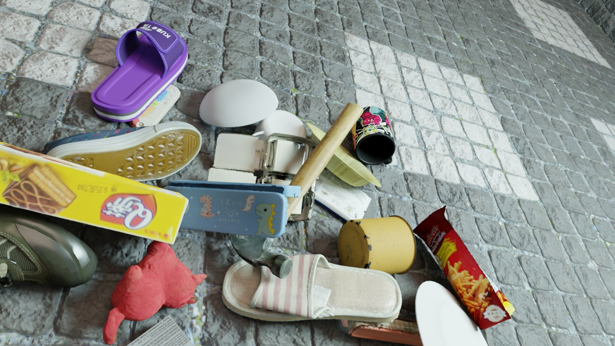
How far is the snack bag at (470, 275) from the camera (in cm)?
77.4
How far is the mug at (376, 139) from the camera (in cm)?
94.0
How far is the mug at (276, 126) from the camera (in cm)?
82.6
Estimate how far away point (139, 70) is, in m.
0.750
